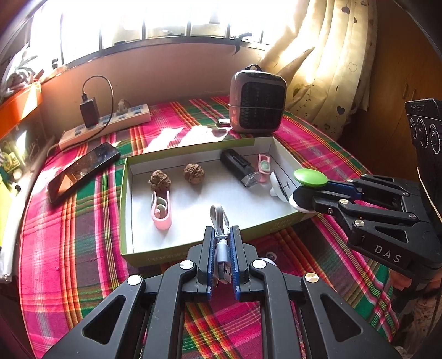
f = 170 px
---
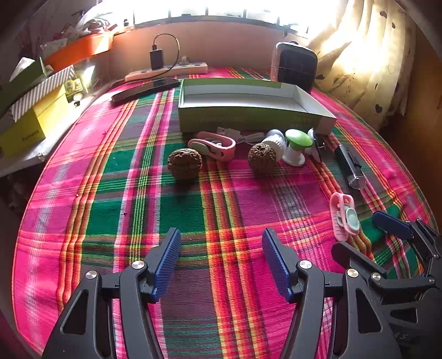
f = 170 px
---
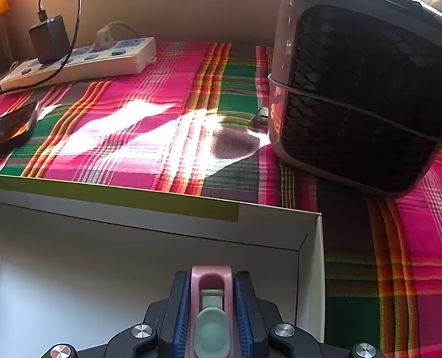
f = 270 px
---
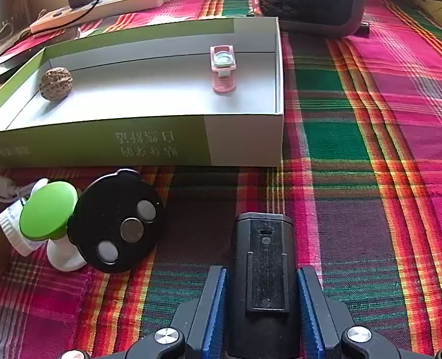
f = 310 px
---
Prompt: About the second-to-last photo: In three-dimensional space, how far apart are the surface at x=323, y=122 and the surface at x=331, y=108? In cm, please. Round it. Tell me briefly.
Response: Around 1 cm.

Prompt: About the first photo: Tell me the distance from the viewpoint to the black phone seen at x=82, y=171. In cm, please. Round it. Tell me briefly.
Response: 22 cm or so.

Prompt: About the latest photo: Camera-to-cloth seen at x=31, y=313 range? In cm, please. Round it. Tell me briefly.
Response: Roughly 12 cm from the viewpoint.

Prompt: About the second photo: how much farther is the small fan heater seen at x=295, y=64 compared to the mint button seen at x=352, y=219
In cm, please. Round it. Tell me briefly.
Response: Looks like 18 cm.

